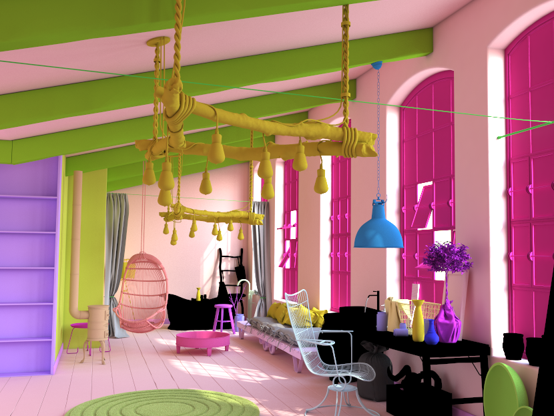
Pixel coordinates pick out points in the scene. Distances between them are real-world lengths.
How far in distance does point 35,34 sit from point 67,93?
2025 mm

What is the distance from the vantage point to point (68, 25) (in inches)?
136

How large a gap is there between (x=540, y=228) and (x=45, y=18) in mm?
4204

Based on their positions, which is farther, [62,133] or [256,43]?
[62,133]

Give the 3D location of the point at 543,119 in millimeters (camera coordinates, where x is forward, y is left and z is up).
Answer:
(5150, -2324, 773)

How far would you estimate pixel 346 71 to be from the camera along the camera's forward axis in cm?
410

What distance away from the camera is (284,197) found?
40.2 feet

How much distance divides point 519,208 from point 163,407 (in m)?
3.97

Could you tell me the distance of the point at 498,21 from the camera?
17.9ft

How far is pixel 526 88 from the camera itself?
5370 millimetres

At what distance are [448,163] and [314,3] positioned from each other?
10.4ft

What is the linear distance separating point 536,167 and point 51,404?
5389mm

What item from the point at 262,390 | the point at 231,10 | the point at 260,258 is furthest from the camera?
the point at 260,258

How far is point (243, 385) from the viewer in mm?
7246

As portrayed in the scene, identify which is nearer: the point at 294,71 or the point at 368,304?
the point at 294,71

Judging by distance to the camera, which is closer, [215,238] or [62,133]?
[62,133]

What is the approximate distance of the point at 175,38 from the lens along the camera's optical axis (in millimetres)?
3465

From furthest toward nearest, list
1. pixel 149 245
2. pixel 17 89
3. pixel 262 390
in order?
pixel 149 245, pixel 262 390, pixel 17 89

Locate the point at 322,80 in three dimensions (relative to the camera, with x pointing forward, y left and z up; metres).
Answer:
(8.01, -0.62, 1.72)

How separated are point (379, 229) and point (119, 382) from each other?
383 cm

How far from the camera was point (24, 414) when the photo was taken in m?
5.85

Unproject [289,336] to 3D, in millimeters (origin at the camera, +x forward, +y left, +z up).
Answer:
(8577, -179, -1871)

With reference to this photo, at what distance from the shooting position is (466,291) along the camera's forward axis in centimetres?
566
